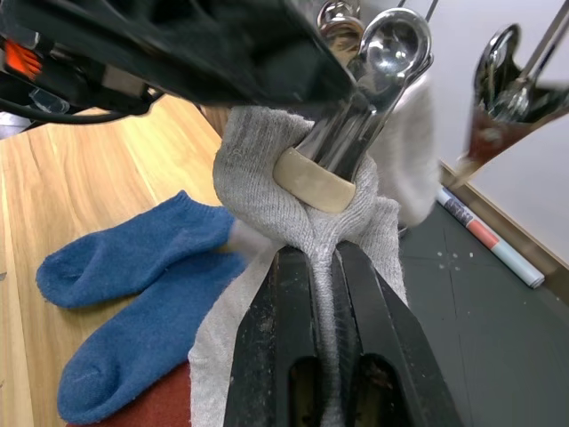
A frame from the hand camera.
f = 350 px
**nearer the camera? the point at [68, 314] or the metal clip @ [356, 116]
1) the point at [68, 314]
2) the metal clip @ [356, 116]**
2

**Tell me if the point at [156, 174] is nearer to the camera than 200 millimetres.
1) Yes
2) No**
2

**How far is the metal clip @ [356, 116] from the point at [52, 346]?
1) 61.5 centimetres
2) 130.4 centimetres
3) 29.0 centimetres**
3

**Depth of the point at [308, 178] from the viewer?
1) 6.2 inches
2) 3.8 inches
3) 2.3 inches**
2

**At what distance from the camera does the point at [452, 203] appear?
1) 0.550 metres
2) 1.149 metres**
2

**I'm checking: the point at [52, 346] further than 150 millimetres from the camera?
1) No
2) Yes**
2

